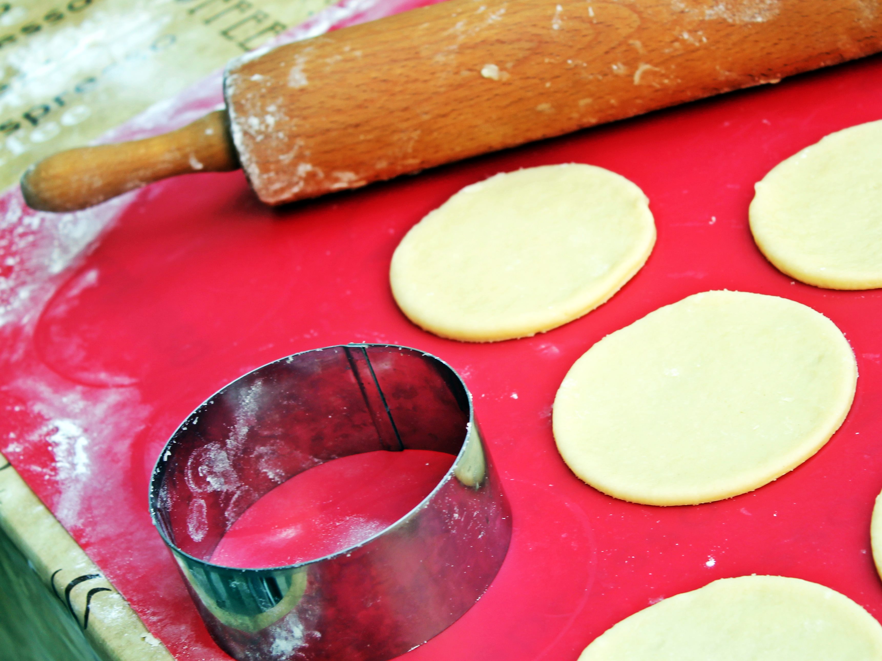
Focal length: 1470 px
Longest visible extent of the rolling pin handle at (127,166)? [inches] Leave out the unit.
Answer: 3.0
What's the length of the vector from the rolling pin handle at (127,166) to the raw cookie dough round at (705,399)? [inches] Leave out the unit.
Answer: 9.3
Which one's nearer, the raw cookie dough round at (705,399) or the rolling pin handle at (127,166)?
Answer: raw cookie dough round
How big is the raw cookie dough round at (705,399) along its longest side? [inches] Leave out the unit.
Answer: 3.6
